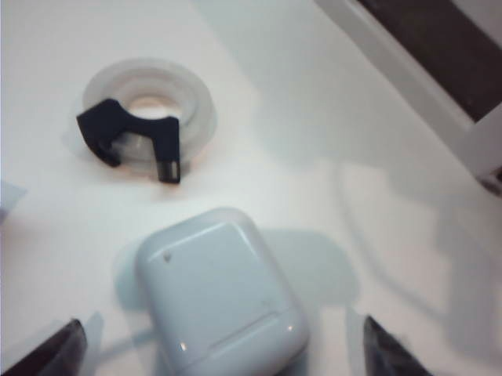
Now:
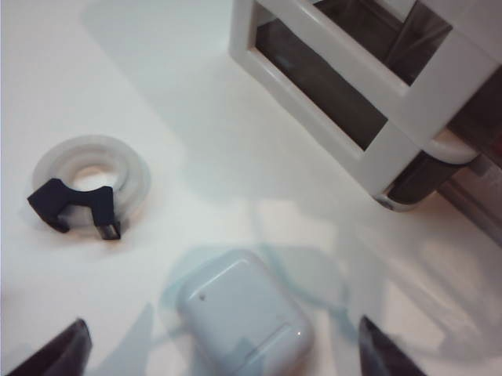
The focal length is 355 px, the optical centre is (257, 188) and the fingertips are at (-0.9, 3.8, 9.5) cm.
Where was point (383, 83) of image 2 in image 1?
out of view
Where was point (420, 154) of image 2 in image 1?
out of view
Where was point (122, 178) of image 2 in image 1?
[189, 112]
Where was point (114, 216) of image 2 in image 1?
[179, 153]
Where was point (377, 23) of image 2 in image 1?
out of view
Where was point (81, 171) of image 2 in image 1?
[138, 99]
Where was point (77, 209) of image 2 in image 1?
[135, 139]
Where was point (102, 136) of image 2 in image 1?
[169, 62]
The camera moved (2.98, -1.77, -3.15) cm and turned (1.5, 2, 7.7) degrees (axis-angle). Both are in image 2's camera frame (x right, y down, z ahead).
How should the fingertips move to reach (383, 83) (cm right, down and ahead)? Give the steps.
In image 1: out of view, so can't triangulate
Estimated depth ~ 16.0 cm
Right of the camera = (x - centre x) * depth / focal length = (383 - 257) * 16.0 / 355 = 5.7 cm
Down from the camera = (y - centre y) * depth / focal length = (83 - 188) * 16.0 / 355 = -4.7 cm
Offset = (right, down, depth) - fingertips = (5.7, -4.7, 16.0) - (-0.9, 3.8, 9.5) = (6.6, -8.5, 6.5) cm
Between the fingers? no
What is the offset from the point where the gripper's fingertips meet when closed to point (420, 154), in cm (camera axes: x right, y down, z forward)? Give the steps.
In image 1: out of view, so can't triangulate
Estimated depth ~ 16.7 cm
Right of the camera = (x - centre x) * depth / focal length = (420 - 257) * 16.7 / 355 = 7.7 cm
Down from the camera = (y - centre y) * depth / focal length = (154 - 188) * 16.7 / 355 = -1.6 cm
Offset = (right, down, depth) - fingertips = (7.7, -1.6, 16.7) - (-0.9, 3.8, 9.5) = (8.6, -5.4, 7.2) cm
Between the fingers? no
